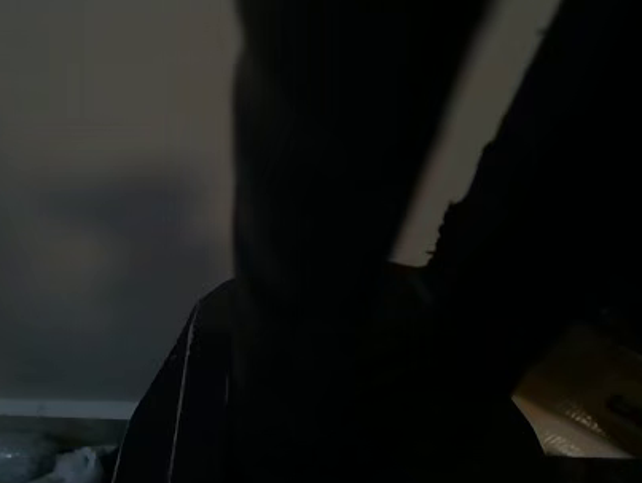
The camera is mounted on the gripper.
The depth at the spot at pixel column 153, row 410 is 7.1 centimetres.
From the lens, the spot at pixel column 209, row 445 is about 6.7 centimetres away.
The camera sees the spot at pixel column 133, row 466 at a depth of 6.8 centimetres.
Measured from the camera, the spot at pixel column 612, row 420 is 54.1 centimetres away.
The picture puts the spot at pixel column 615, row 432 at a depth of 54.9 centimetres.
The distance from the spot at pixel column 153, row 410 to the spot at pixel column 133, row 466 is 0.6 centimetres.
